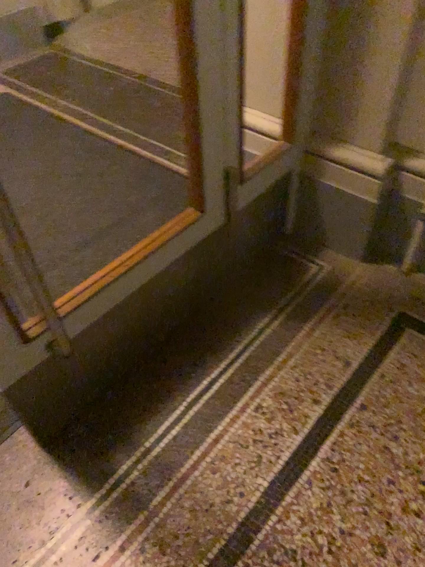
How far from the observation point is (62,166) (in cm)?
241

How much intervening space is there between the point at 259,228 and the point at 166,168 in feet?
2.71

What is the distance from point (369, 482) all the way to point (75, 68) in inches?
123

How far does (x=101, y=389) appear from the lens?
1.47 metres

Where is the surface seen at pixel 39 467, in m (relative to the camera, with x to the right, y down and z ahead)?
(-0.49, 0.54, 1.34)

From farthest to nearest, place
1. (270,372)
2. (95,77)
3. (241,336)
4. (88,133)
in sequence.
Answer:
(95,77) > (88,133) > (241,336) > (270,372)

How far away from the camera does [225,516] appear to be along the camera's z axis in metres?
1.23

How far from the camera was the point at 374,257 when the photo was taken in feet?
6.01

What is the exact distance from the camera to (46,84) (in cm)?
309

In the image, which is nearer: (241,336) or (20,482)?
(20,482)

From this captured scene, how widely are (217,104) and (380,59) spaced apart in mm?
554

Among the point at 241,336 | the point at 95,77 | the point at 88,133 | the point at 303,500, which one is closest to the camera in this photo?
the point at 303,500

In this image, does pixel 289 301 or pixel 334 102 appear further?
pixel 289 301

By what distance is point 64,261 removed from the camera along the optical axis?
1.91m

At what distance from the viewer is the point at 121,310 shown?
1.34 meters

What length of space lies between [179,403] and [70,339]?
427 mm

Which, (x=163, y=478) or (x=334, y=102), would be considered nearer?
(x=163, y=478)

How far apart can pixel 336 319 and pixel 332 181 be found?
503 mm

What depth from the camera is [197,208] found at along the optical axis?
1638 mm

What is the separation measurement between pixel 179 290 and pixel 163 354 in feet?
0.78

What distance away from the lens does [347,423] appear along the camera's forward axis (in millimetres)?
1394

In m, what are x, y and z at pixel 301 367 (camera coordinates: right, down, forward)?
(0.29, 0.29, 1.53)

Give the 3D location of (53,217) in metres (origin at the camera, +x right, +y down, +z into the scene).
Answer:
(-0.71, -0.27, 2.11)
